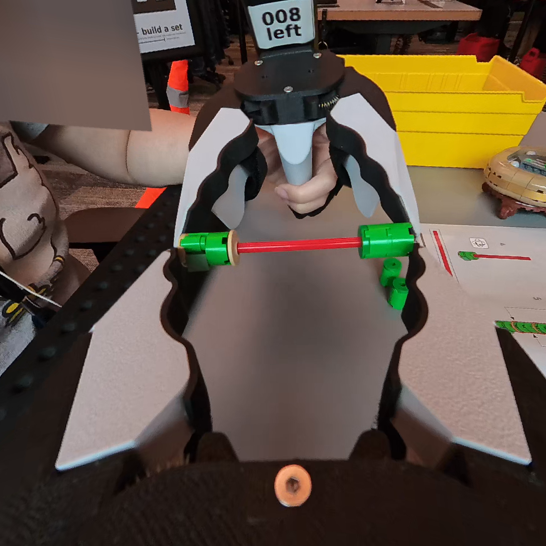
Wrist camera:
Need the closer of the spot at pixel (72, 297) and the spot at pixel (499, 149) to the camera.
spot at pixel (72, 297)

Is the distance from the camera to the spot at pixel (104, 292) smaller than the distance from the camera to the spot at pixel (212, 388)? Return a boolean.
false

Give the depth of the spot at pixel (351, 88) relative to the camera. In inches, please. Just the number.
7.4

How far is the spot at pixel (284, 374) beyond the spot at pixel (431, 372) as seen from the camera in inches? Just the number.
6.0

